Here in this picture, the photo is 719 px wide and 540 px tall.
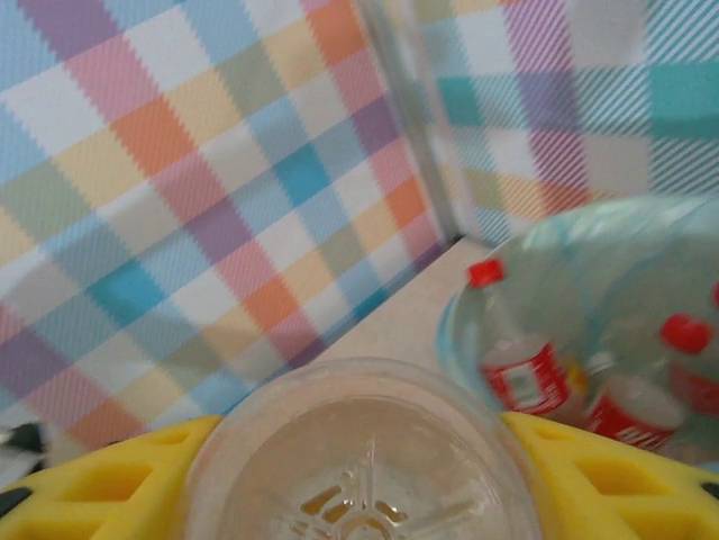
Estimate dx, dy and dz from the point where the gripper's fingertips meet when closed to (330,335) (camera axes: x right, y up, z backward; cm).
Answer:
(-5.1, -10.0, -84.2)

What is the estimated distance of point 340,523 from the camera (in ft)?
0.230

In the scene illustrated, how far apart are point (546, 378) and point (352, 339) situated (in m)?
0.527

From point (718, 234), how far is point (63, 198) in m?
0.751

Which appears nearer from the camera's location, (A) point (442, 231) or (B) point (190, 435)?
(B) point (190, 435)

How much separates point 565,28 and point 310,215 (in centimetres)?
48.4

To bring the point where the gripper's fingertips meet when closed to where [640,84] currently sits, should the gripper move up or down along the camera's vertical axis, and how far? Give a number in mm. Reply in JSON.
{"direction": "up", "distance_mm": 244}

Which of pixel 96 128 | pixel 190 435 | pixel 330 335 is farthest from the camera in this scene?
pixel 330 335

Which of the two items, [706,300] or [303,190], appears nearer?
[706,300]

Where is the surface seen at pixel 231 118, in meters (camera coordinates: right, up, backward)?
(-0.193, 0.241, -0.695)

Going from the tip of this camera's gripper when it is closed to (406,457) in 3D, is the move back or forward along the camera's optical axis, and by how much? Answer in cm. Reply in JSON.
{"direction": "back", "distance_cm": 1.7}

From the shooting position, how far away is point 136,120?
2.068 ft

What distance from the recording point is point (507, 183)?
0.773 metres

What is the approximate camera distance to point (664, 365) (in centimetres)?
38.5

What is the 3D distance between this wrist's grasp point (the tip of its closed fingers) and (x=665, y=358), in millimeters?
351

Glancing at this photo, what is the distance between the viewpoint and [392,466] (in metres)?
0.075

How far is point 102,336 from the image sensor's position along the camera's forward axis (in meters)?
0.698

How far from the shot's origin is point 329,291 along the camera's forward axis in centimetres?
89.7

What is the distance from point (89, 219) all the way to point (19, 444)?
0.529 meters

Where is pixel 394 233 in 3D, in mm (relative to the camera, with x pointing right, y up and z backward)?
(86, 81, -937)

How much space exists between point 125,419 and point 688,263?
2.707 ft

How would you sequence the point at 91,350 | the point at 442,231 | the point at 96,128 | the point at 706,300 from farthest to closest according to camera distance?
1. the point at 442,231
2. the point at 91,350
3. the point at 96,128
4. the point at 706,300

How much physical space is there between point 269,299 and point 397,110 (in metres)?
0.434

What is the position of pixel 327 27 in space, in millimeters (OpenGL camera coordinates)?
(-44, 404, -727)

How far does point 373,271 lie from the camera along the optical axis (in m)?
0.940

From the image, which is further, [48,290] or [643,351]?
[48,290]

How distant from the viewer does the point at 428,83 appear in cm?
77.5
